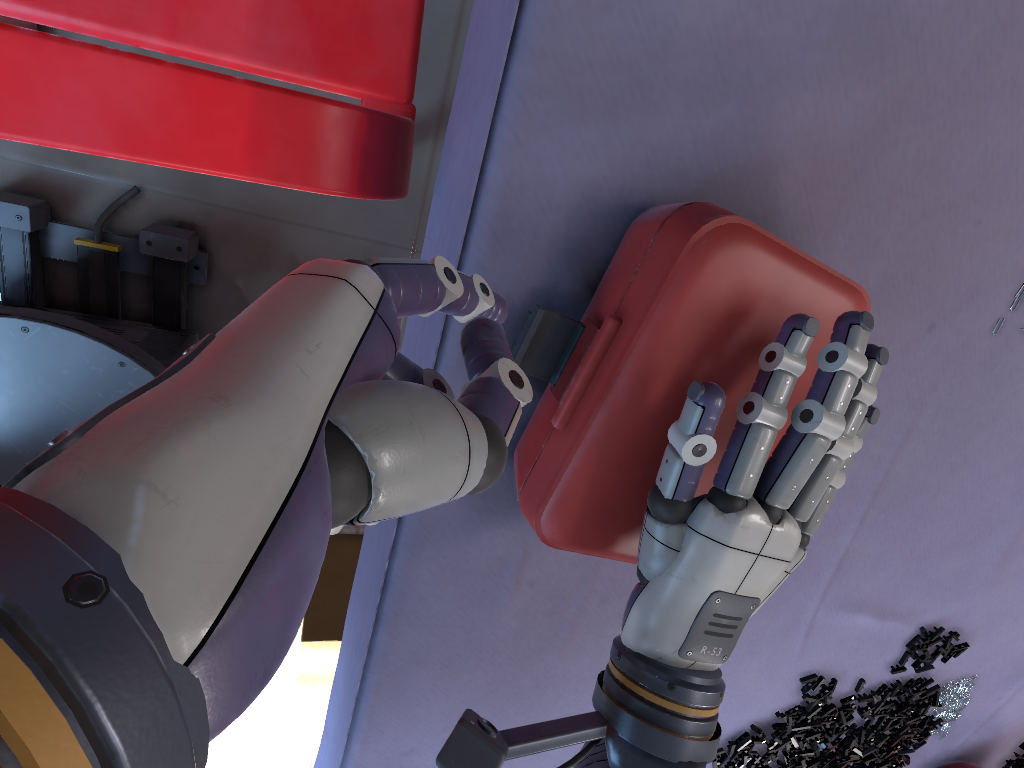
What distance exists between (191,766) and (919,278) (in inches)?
18.67

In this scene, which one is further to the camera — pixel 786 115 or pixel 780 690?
pixel 780 690

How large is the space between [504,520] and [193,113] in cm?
32.8

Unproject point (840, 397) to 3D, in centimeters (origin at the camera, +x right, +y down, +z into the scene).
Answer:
(14.7, 0.6, 23.5)

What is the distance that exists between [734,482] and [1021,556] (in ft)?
2.004

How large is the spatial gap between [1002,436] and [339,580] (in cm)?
110.1

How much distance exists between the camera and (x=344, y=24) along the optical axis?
1.624 ft

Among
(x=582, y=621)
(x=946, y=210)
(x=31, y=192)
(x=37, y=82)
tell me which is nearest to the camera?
(x=37, y=82)

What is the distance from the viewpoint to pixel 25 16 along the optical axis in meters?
0.444

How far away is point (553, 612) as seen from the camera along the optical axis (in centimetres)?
44.0

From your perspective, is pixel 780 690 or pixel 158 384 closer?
pixel 158 384

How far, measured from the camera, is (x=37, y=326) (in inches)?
26.68

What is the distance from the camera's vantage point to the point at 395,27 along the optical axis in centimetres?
50.6

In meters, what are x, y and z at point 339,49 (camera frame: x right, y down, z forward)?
(-0.165, -0.319, 0.503)

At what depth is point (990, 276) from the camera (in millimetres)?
396

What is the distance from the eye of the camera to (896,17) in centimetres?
29.2

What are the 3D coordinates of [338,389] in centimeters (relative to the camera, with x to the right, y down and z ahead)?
(-3.3, 0.1, 10.1)

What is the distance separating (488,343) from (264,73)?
490mm

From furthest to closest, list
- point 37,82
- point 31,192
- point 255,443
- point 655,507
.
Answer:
1. point 31,192
2. point 37,82
3. point 655,507
4. point 255,443

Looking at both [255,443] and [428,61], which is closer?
[255,443]

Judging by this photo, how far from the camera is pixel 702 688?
0.844ft

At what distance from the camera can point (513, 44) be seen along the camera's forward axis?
0.842ft

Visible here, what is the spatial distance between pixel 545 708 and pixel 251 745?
1.448 meters
